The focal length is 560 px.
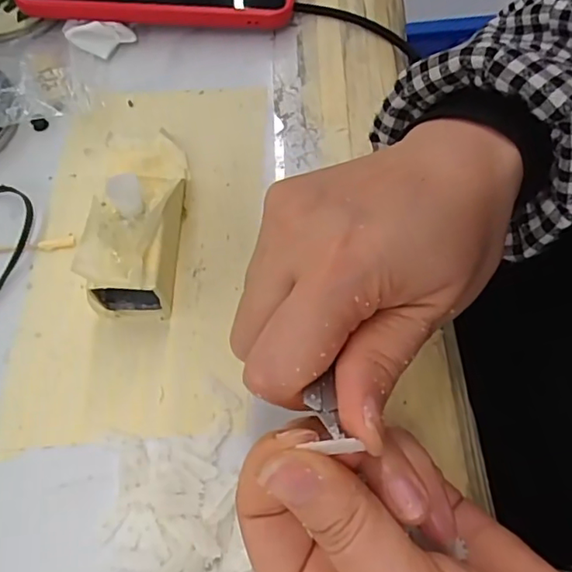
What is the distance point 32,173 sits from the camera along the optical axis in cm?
29.9

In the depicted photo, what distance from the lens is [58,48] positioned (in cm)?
33.2

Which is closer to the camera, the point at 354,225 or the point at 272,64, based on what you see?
the point at 354,225

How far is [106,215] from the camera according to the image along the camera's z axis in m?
0.25

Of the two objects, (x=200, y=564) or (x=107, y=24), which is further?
(x=107, y=24)

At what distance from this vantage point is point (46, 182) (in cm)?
29.7

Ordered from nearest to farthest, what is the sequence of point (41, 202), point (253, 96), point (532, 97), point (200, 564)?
point (532, 97), point (200, 564), point (41, 202), point (253, 96)

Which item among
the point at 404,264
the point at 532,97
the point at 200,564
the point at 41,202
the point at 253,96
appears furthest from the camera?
the point at 253,96

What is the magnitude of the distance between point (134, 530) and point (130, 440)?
0.03m

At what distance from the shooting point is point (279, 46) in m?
0.34

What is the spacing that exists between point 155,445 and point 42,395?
2.23 inches

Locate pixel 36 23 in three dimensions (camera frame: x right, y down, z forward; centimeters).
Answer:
(-15.5, -16.3, 33.4)

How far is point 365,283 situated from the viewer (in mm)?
166

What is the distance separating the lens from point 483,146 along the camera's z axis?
0.664ft

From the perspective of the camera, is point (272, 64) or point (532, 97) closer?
point (532, 97)

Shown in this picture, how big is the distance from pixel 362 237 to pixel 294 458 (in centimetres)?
6.5

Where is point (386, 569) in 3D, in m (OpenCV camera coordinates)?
(0.026, 0.072, 0.152)

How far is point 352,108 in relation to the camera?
1.026ft

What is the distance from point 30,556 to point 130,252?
0.12m

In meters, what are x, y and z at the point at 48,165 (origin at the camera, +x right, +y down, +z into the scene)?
(-0.129, -0.066, 0.300)

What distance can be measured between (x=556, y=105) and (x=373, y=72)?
0.15 meters

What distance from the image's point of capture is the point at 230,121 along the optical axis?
12.33 inches

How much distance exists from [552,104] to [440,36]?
0.33 meters
